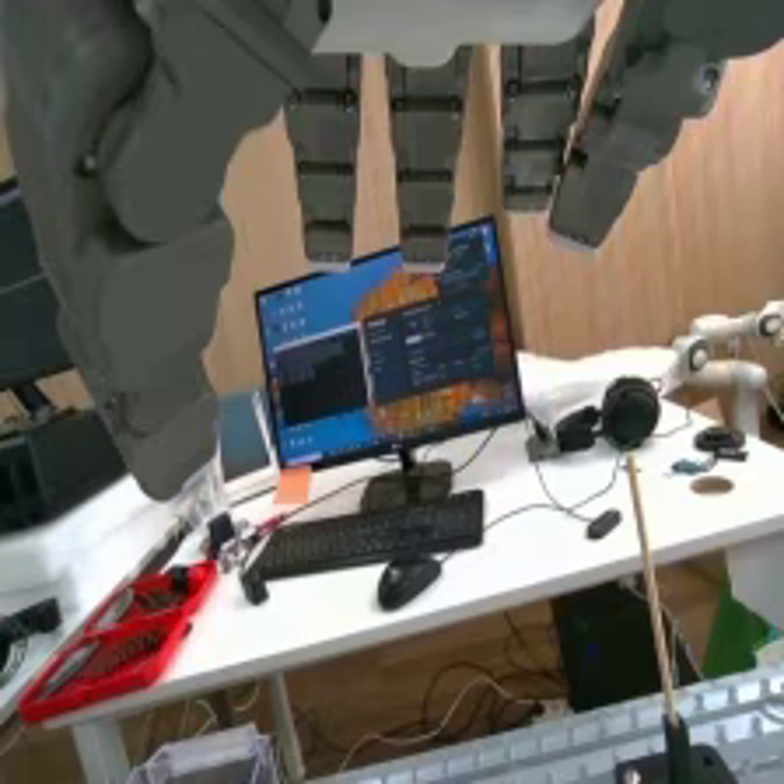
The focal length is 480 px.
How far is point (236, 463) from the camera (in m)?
2.495
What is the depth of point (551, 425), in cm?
105.6
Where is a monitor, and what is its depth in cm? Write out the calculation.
Pixel: (372, 358)
Edge pixels: (267, 372), (510, 321)
Apparent span = sqrt((510 - 267)**2 + (372 - 321)**2) = 248 px
True span ~ 53.2 cm
Distance = focal length * true span / apparent span = 480 * 53.2 / 248 = 103.0 cm
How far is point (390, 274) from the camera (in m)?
1.016
